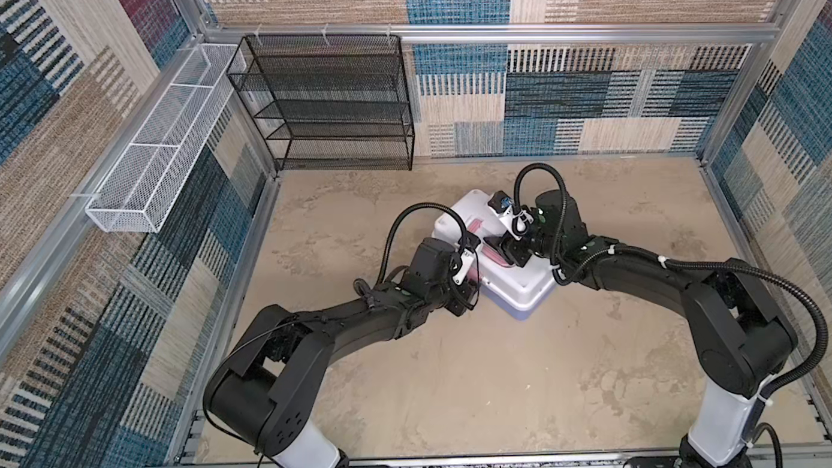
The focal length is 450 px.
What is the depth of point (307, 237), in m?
1.086
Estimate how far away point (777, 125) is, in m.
0.989
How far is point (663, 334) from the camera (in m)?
0.920
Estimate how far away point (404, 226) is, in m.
0.770
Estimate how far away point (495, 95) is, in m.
1.127
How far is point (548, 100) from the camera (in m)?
1.137
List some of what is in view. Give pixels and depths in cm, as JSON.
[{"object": "black wire shelf rack", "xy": [320, 102], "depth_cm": 112.9}]
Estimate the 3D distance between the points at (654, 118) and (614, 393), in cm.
70.3
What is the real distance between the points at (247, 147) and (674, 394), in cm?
112.4
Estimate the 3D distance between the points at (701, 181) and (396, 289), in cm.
88.3
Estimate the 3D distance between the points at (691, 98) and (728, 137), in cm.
15.4
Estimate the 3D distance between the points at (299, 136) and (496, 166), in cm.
52.0
